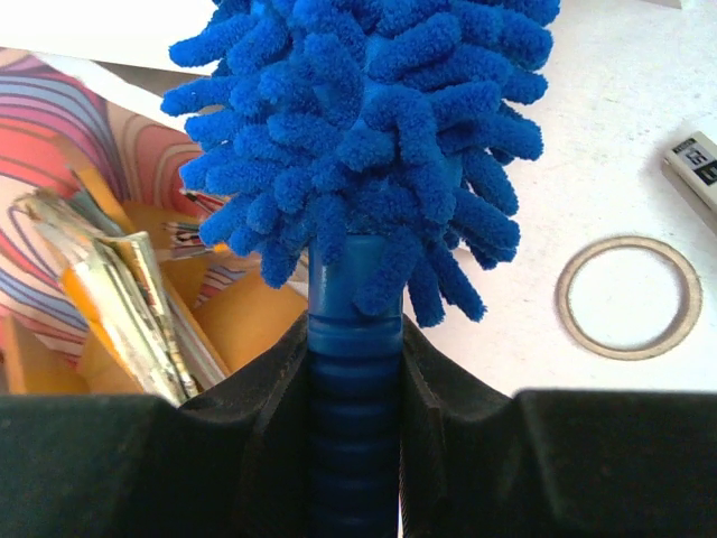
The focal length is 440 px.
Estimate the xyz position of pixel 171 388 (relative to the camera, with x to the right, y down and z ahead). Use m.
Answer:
(-0.166, 0.106, 0.388)

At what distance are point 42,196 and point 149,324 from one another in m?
0.19

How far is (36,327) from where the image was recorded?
538 mm

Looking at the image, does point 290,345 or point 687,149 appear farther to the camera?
point 687,149

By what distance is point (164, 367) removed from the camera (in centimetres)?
37.4

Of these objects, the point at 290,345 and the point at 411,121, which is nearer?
the point at 411,121

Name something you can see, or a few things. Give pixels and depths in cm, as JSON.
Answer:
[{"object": "ribbed blue handle", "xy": [355, 426], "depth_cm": 10.2}, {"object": "duster", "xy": [359, 136], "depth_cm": 8.8}]

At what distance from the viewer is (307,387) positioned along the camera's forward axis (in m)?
0.10

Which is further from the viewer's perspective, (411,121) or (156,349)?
(156,349)

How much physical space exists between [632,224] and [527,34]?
295mm

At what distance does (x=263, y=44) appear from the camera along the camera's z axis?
0.09m

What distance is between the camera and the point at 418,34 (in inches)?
3.45

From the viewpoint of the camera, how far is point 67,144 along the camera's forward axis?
0.40m

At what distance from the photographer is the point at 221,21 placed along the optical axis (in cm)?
11.0

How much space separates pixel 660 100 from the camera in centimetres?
33.7

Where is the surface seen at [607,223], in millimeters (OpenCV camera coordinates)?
(197, -36, 346)

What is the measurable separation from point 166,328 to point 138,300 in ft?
0.12

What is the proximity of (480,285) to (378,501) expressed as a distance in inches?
12.91
